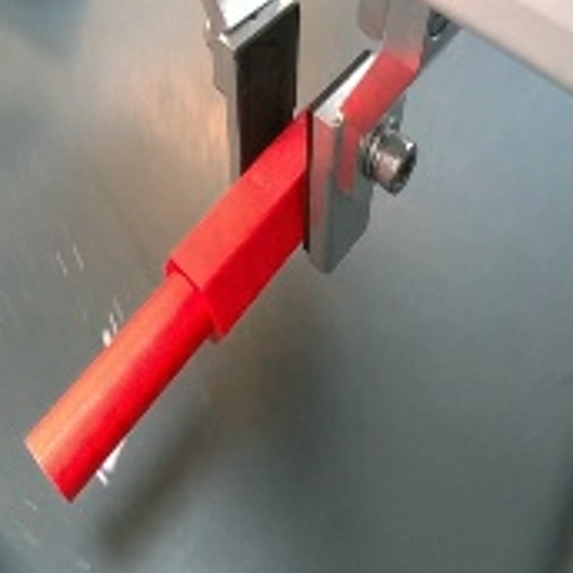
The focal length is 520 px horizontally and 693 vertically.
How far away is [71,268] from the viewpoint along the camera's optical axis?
0.598ft

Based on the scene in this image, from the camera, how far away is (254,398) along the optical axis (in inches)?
6.33

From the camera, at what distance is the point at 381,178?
12.7 centimetres

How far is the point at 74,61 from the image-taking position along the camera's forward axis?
0.756 feet

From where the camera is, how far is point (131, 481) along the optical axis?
149 millimetres

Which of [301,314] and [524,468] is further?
[301,314]

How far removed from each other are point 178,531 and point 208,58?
154 millimetres

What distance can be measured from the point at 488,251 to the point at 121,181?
0.14m

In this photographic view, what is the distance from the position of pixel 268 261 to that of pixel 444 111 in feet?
0.36

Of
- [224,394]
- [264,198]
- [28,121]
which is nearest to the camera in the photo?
[264,198]

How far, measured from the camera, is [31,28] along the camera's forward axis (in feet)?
0.79

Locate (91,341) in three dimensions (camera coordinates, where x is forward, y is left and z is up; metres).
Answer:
(0.170, 0.065, -0.014)

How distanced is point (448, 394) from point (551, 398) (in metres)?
0.03

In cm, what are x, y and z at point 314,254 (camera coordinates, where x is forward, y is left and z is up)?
(15.0, -0.8, 0.7)

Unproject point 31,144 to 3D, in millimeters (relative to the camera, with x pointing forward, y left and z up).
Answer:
(209, 104, 43)

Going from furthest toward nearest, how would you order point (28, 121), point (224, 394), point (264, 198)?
point (28, 121) → point (224, 394) → point (264, 198)

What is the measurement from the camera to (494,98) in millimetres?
217

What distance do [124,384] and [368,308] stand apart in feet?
0.27

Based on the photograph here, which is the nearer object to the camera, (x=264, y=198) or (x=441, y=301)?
(x=264, y=198)

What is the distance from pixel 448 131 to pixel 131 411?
0.15 m

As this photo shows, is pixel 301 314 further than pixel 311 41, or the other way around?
pixel 311 41

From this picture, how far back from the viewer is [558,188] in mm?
196

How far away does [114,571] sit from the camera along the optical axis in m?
0.14
